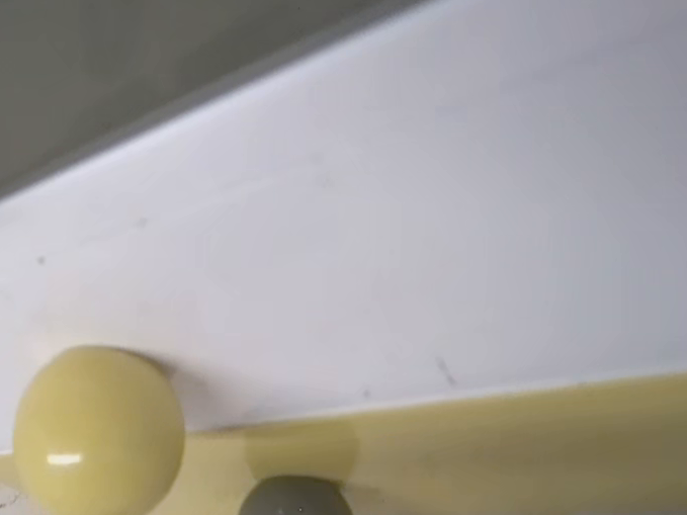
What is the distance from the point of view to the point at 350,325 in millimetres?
97

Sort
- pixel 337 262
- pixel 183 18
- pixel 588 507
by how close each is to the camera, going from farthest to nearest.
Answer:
pixel 588 507 > pixel 337 262 > pixel 183 18

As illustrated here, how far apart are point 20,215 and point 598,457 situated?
11.0cm

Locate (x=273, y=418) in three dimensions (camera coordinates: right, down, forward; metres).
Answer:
(-0.014, 0.028, 0.127)

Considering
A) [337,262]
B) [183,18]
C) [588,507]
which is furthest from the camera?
[588,507]

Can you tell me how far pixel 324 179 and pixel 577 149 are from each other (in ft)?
0.074

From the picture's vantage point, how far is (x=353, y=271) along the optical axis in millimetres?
85

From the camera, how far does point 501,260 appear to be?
3.33 inches

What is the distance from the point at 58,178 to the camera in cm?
6.9

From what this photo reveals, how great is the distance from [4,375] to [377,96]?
0.086m

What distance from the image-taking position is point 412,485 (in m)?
0.154

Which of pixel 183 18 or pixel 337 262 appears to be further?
pixel 337 262

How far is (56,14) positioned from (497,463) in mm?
116

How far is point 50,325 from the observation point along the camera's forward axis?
0.319 feet

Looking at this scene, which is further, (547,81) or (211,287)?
(211,287)

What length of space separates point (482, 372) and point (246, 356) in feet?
0.114

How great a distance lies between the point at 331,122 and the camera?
6.6 cm

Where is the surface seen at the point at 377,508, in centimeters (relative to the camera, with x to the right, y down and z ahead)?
(0.8, 5.9, 17.3)

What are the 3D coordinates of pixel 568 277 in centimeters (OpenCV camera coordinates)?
(2.4, 0.3, 8.7)

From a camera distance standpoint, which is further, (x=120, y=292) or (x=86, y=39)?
(x=120, y=292)

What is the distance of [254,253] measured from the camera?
0.270ft

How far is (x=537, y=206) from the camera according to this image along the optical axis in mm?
77
